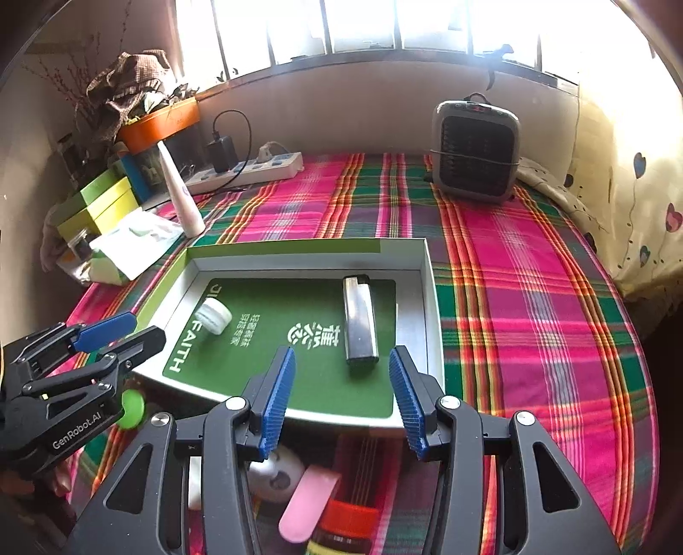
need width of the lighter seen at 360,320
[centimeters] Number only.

2.1

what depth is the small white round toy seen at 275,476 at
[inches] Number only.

4.4

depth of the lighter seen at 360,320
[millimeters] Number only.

187

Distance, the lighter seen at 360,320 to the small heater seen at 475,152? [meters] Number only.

0.257

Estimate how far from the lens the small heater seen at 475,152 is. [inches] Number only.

10.4

